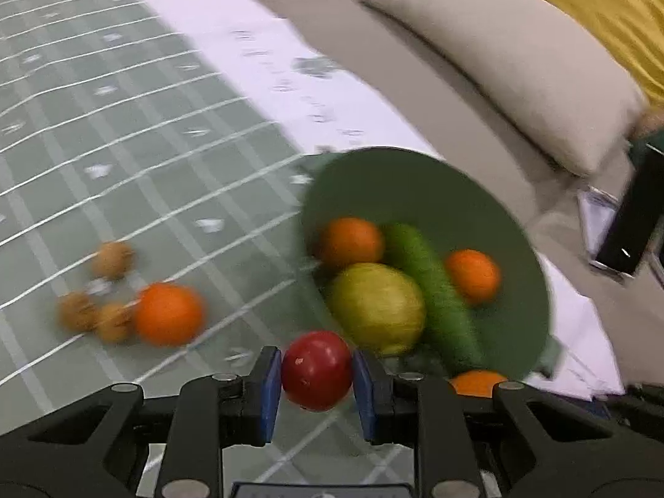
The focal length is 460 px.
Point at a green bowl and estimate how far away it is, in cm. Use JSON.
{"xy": [379, 183], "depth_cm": 35.3}
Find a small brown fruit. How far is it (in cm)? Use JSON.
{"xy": [74, 309], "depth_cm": 25.1}
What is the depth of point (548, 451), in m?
0.064
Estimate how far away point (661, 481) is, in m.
0.049
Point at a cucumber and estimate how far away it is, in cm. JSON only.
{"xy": [451, 333], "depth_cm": 30.4}
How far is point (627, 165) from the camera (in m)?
0.678
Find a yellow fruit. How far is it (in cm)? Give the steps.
Pixel: (376, 303)
Edges: (335, 279), (420, 335)
Size in pixels = √((420 - 335)² + (335 - 279)²) = 102 px
Physical size ≈ 6.7 cm
Depth = focal length × physical size / size in pixels = 460 × 6.7 / 102 = 30.2 cm
